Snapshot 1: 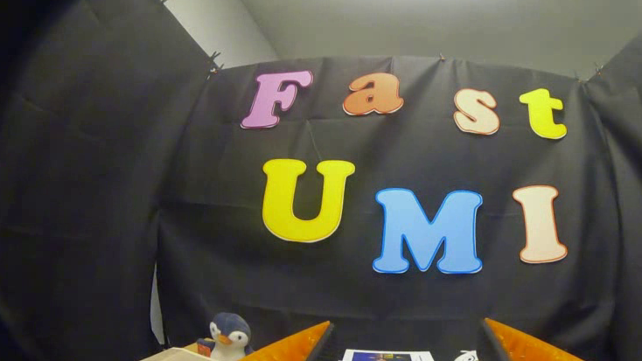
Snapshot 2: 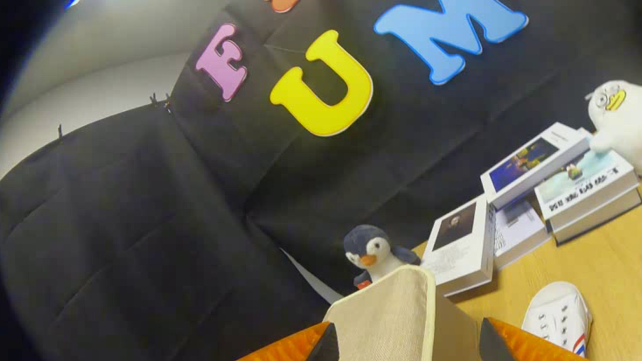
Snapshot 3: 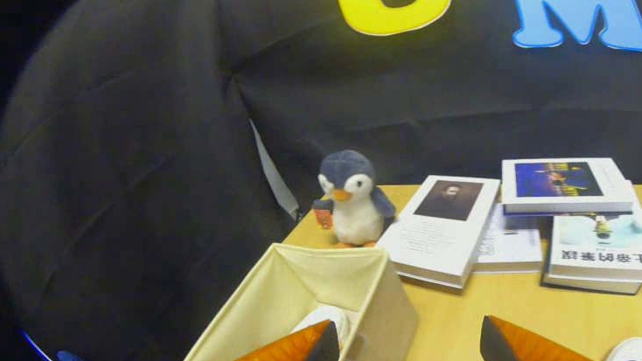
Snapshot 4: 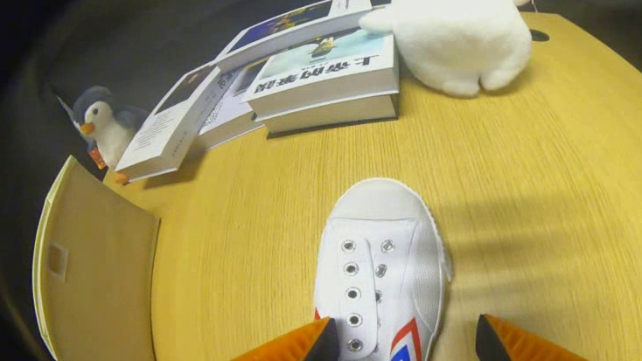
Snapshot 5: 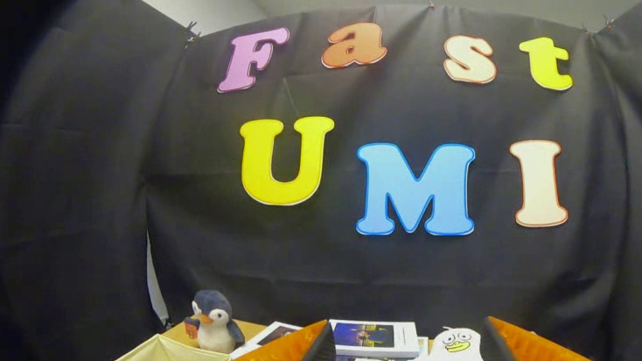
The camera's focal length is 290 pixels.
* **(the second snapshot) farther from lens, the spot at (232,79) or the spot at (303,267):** the spot at (303,267)
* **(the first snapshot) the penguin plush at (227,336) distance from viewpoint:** 56.4 centimetres
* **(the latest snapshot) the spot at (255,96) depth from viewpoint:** 108.0 centimetres
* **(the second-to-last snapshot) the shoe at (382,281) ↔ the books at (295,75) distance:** 25.4 centimetres
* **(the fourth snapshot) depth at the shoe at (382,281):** 15.4 centimetres
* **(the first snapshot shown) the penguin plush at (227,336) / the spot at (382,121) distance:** 98.7 centimetres
